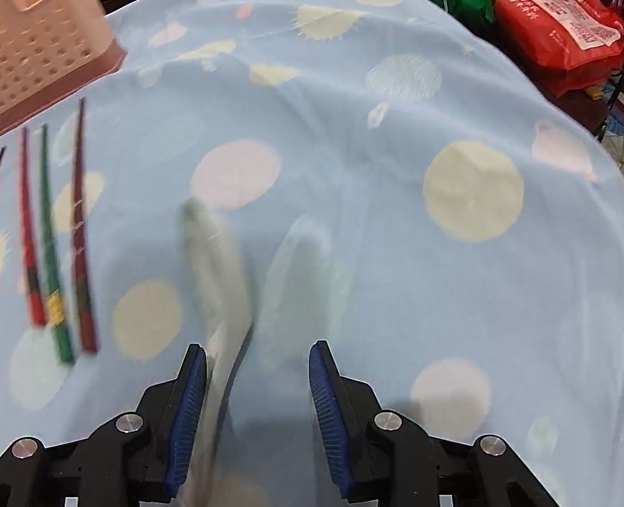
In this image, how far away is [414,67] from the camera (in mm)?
201

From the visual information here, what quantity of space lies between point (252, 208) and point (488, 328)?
11.3 centimetres

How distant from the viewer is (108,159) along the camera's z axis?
19.9 centimetres

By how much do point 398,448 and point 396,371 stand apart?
0.051 meters

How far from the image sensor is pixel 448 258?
5.44 inches

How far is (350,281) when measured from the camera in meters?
0.139

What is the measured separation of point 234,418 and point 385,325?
64 millimetres

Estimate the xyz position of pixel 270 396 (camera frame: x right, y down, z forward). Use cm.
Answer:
(-1.4, 5.1, 12.0)

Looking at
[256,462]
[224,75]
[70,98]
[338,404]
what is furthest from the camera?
[70,98]

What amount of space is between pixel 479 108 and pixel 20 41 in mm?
365

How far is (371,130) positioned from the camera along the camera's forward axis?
168 mm

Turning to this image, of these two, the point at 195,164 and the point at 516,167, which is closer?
the point at 516,167

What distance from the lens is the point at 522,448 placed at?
97 millimetres

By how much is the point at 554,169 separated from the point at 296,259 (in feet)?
0.432

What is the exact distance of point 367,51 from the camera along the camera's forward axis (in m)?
0.218

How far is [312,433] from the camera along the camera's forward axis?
0.112 metres

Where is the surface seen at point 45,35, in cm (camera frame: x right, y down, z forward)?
(-22.4, -20.0, 20.7)

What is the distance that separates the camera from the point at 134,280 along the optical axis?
5.93 inches

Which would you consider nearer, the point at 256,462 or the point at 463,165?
the point at 256,462

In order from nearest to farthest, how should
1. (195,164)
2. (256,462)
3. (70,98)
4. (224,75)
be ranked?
(256,462), (195,164), (224,75), (70,98)

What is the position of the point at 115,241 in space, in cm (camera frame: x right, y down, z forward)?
(-9.9, -0.7, 16.3)

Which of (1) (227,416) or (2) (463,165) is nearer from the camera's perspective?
(1) (227,416)

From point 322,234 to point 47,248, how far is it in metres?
0.159
